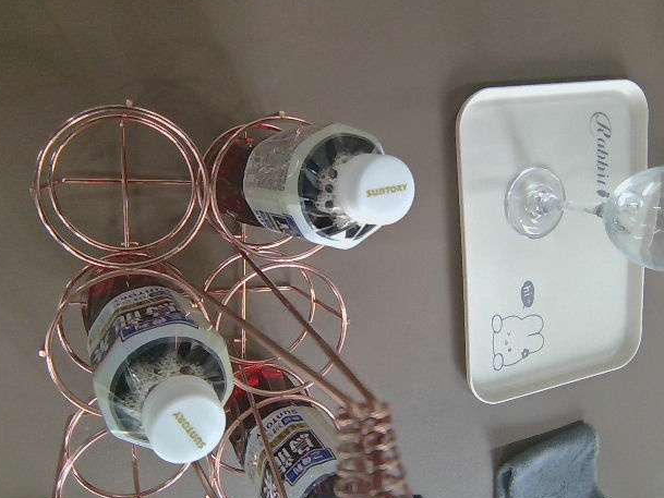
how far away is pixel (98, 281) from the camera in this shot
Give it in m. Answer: Maybe 0.338 m.
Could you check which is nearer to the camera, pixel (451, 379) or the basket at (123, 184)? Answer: The basket at (123, 184) is the nearer one.
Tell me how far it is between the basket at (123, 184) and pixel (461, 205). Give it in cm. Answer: The distance is about 28.9 cm.
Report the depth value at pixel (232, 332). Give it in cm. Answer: I'd estimate 42.2 cm.
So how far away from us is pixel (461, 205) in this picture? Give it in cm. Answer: 46.8 cm.
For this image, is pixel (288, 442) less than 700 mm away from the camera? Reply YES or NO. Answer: YES
